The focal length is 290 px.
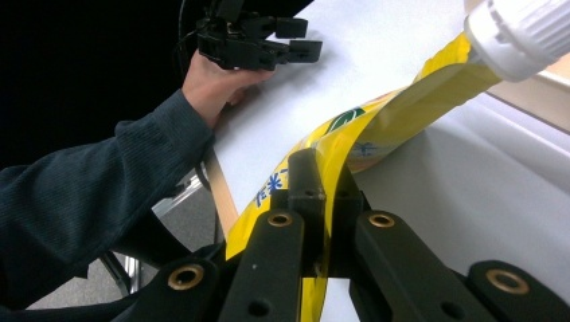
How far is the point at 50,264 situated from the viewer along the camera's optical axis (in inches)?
13.96

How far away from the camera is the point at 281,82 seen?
37.5cm

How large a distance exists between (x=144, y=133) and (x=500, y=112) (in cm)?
34.2

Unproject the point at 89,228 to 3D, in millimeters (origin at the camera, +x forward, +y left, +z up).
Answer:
(351, 236, -83)

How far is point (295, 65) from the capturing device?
0.38m

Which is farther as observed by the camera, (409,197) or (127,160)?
(127,160)

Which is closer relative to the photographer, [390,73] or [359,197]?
[359,197]

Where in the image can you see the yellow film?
(375,126)

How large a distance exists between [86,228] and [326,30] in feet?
1.29

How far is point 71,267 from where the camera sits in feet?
1.20

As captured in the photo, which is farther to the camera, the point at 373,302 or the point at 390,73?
the point at 390,73

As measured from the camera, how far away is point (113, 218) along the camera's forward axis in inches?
13.96

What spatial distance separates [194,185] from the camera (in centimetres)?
145.0

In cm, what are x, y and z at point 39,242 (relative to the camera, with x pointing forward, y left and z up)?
(34.3, 28.9, -9.7)

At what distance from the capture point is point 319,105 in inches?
12.43

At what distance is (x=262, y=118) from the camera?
1.159ft

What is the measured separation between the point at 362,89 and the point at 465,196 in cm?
14.7

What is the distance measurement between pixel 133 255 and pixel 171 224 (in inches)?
38.58
